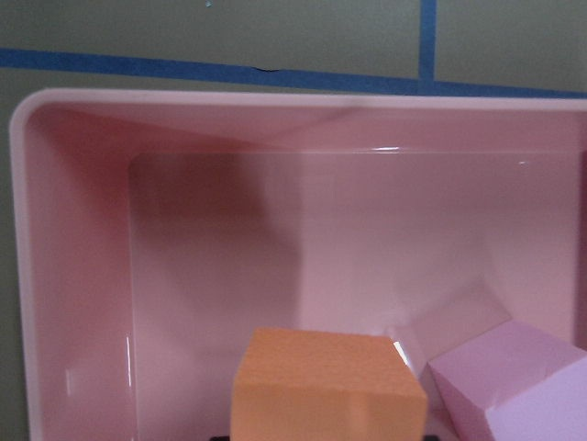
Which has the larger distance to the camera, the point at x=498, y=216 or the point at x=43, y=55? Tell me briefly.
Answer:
That would be the point at x=498, y=216.
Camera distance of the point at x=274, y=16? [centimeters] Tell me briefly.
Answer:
The depth is 24.1 centimetres.
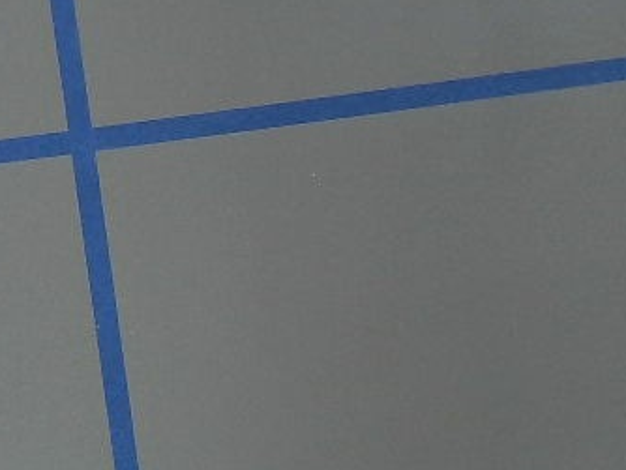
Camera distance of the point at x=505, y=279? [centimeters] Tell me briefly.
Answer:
The depth is 38.2 centimetres.
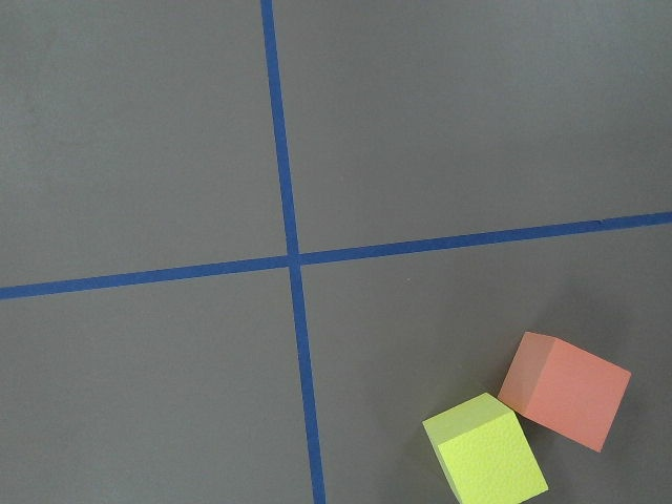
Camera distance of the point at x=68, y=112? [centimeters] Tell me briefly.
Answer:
The depth is 42.9 centimetres.
